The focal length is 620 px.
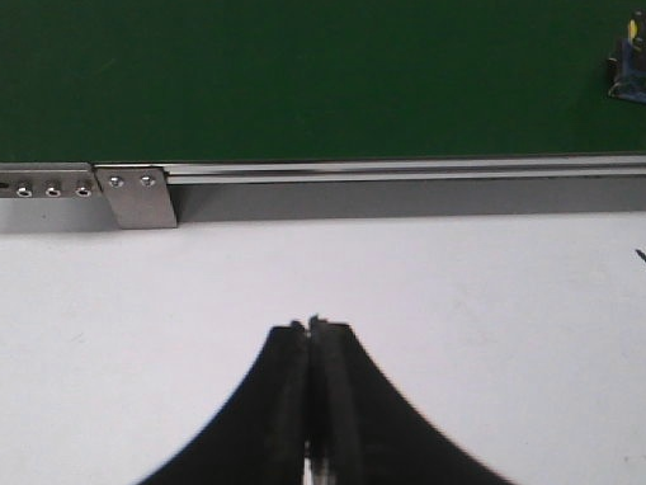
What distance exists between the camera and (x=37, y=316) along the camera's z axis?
0.341m

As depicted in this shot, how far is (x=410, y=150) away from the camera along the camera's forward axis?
0.322m

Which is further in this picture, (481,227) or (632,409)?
(481,227)

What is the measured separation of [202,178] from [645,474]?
0.907 feet

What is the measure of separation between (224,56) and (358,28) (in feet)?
0.257

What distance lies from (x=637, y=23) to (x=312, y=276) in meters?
0.222

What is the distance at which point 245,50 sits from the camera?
1.117ft

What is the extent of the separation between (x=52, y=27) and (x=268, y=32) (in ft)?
0.388

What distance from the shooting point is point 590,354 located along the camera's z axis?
359 millimetres

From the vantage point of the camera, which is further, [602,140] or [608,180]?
[608,180]

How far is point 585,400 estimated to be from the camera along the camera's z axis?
1.139 feet

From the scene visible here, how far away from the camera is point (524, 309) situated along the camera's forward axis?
14.43 inches

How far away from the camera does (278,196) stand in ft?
1.259

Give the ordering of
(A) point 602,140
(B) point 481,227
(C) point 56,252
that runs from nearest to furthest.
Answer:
(A) point 602,140 < (C) point 56,252 < (B) point 481,227

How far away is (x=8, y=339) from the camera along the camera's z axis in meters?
0.334

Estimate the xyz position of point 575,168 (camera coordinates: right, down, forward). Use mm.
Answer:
(135, -40, 338)

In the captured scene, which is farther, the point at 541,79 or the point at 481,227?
the point at 481,227

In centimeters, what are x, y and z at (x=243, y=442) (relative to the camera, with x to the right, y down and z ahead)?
(-1.0, 2.5, 7.8)

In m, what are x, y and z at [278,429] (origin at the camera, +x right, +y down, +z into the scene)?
(-0.006, 0.024, 0.082)

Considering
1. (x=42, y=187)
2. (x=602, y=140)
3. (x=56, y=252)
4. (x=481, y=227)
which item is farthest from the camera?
(x=481, y=227)

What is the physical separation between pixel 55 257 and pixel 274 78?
16.2 centimetres

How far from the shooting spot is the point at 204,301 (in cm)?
35.3

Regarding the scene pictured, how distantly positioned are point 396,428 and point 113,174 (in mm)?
262
